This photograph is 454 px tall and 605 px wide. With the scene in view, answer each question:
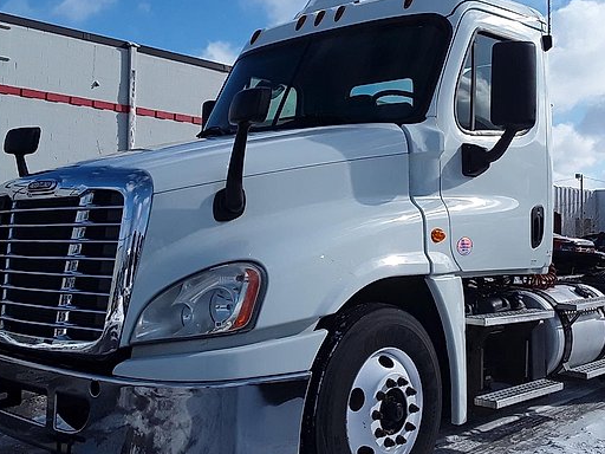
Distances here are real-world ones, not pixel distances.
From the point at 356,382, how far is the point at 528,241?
6.05ft

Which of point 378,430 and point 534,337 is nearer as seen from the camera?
point 378,430

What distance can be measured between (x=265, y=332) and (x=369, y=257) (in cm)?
66

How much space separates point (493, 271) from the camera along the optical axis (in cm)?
443

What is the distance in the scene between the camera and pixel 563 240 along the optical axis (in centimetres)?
642

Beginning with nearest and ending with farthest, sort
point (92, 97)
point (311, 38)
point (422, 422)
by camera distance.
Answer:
1. point (422, 422)
2. point (311, 38)
3. point (92, 97)

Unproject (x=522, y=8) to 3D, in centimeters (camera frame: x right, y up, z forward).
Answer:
(153, 152, 504)

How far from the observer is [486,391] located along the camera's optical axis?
4.75 m

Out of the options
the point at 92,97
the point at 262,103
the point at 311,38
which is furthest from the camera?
the point at 92,97

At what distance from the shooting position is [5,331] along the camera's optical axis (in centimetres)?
373

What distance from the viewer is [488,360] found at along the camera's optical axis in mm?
4785

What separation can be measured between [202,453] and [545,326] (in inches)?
110

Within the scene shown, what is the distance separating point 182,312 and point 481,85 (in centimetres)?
235

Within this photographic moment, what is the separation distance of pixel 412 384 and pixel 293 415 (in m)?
0.80

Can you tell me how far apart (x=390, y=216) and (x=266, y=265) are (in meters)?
0.83

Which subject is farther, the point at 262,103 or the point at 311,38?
the point at 311,38

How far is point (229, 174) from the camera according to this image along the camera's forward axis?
323 centimetres

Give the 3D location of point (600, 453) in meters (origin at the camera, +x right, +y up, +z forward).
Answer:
(1.84, -1.40, 4.49)

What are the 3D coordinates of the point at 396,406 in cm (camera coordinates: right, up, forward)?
(46, -88, 363)

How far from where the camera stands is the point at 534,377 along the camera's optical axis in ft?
16.0

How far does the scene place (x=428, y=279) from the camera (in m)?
3.88

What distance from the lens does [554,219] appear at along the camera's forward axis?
5183 mm

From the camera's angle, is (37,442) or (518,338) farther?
(518,338)
